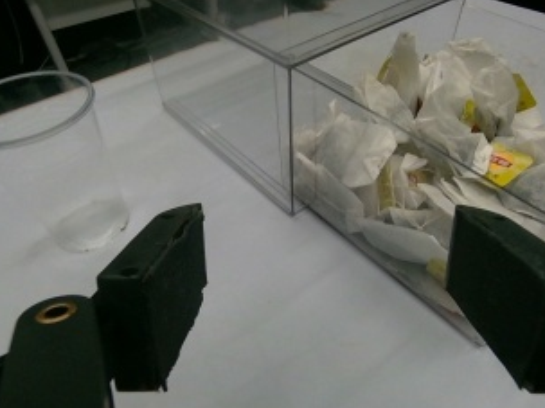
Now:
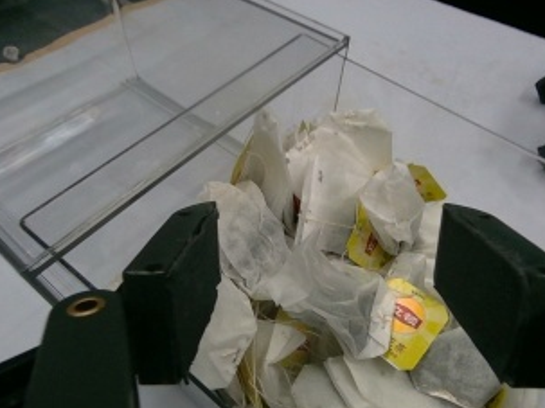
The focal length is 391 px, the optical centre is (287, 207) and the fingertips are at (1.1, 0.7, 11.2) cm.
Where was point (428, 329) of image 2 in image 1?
[517, 168]
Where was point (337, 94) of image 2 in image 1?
[454, 33]
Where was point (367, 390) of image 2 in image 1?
[471, 198]
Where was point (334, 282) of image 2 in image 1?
[450, 123]
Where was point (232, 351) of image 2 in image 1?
[378, 159]
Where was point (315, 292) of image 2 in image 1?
[436, 129]
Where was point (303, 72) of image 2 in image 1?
[432, 4]
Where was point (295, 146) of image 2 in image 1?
[422, 63]
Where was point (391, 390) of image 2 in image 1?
[487, 203]
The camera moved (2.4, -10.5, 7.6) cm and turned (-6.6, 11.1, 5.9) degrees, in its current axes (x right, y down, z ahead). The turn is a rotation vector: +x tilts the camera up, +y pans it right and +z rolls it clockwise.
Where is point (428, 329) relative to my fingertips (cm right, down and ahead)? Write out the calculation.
Same point in image 1: (517, 168)
Lens distortion: small
With the camera's turn undone = (517, 168) rotated by (6.6, -11.1, -5.9) degrees = (421, 109)
Parallax in y = 109 - 329 = -220 px
Pixels from centre = 109 - 207 = -98 px
Depth = (focal length * move down - pixels from centre * move ahead) / parallax = (391 * (-10.5) - (-98) * 7.6) / (-220) = (-4105.5 - (-744.8)) / (-220) = -3360.7 / (-220) = 15.3 cm
Right of the camera = (x - centre x) * depth / focal length = (428 - 287) * 15.3 / 391 = 5.5 cm
Down from the camera = (y - centre y) * depth / focal length = (329 - 207) * 15.3 / 391 = 4.8 cm
From the fingertips = (right, down, depth) - fingertips = (5.5, 4.8, 15.3) - (1.1, 0.7, 11.2) = (4.4, 4.1, 4.1) cm
Is that point where the fingertips would close? no
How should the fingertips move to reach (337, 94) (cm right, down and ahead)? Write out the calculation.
Same point in image 1: (454, 33)
Lens distortion: small
With the camera's turn undone = (454, 33) rotated by (6.6, -11.1, -5.9) degrees = (357, -25)
Parallax in y = -25 - 94 = -119 px
Pixels from centre = -25 - 207 = -232 px
Depth = (focal length * move down - pixels from centre * move ahead) / parallax = (391 * (-10.5) - (-232) * 7.6) / (-119) = (-4105.5 - (-1763.2)) / (-119) = -2342.3 / (-119) = 19.7 cm
Right of the camera = (x - centre x) * depth / focal length = (337 - 287) * 19.7 / 391 = 2.5 cm
Down from the camera = (y - centre y) * depth / focal length = (94 - 207) * 19.7 / 391 = -5.7 cm
From the fingertips = (right, down, depth) - fingertips = (2.5, -5.7, 19.7) - (1.1, 0.7, 11.2) = (1.4, -6.4, 8.5) cm
Is that point where the fingertips would close? no
